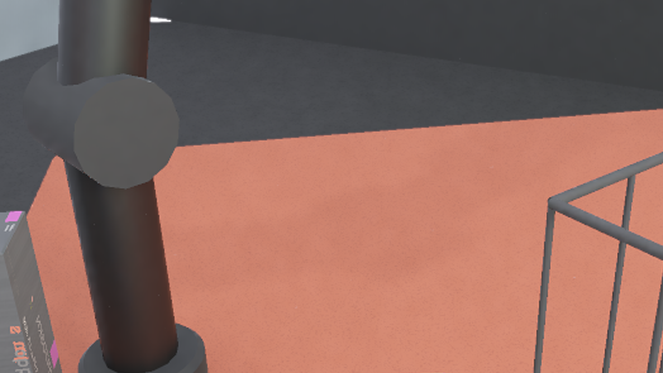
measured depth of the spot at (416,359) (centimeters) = 55.0
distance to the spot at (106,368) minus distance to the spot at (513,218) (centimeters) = -23.0
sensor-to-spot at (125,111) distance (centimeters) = 42.3
